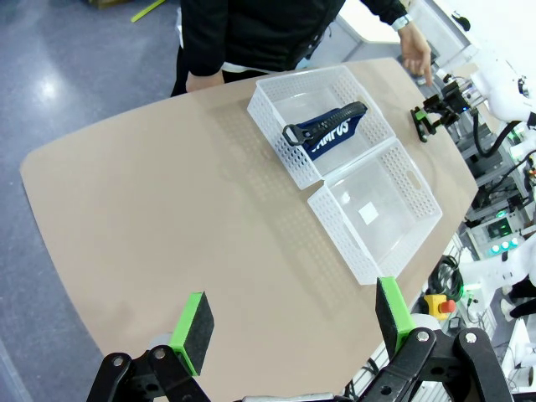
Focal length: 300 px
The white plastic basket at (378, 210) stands 2.8 inches high.
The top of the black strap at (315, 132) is 3.4 inches above the table.
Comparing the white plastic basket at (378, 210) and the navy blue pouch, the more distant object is the white plastic basket.
